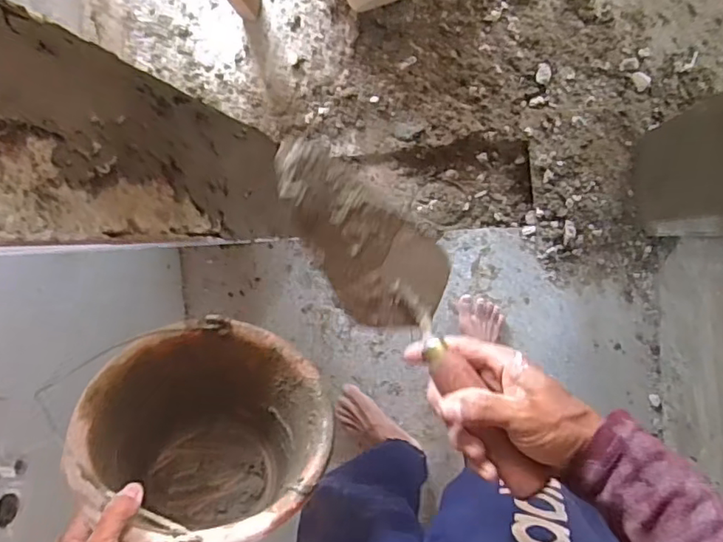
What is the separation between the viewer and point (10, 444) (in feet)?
2.675

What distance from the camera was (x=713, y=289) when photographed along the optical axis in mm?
848

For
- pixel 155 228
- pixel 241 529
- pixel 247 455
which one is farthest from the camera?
pixel 247 455

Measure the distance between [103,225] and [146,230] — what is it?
7.1 centimetres

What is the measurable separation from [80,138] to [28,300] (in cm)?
47.9

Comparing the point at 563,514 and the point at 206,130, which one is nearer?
the point at 563,514

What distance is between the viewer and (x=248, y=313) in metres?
1.306

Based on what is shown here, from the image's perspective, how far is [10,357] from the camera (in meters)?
0.841

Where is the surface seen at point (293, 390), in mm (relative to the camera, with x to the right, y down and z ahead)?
(-79, 141, 672)

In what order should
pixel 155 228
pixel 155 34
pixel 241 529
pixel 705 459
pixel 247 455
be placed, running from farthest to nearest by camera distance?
pixel 155 34, pixel 705 459, pixel 247 455, pixel 155 228, pixel 241 529

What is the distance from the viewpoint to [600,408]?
3.763 feet

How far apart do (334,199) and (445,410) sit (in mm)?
180

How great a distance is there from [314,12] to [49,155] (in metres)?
0.879

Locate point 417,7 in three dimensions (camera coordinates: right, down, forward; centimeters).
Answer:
(11.6, -53.8, 113.8)

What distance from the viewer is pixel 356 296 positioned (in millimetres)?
458

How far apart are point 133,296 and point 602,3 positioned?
3.620ft

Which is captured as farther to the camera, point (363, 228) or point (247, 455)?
point (247, 455)

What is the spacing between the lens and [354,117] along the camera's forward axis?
3.940 ft

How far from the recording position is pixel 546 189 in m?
1.122

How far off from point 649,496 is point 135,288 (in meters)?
1.046

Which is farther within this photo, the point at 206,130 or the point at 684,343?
the point at 684,343

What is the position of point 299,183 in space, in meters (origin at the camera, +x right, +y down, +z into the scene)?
(-0.046, -0.066, 0.425)

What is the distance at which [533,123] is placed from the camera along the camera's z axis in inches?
44.00
